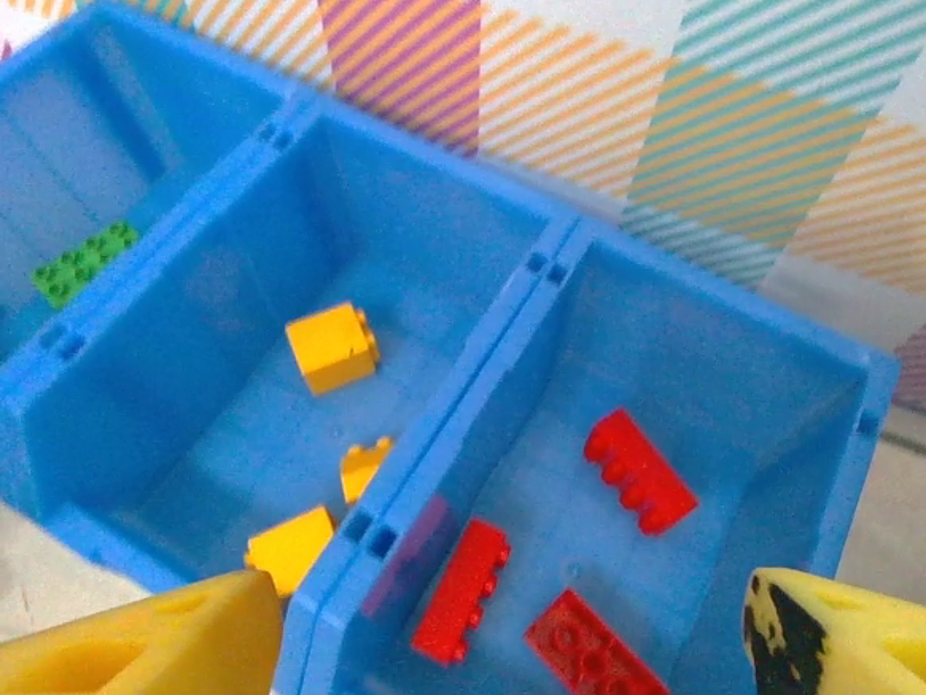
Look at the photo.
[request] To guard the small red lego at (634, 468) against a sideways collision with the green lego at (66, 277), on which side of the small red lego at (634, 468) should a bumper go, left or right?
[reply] Left
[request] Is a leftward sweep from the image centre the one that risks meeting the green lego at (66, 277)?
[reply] Yes
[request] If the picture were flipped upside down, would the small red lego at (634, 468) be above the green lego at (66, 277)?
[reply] Yes
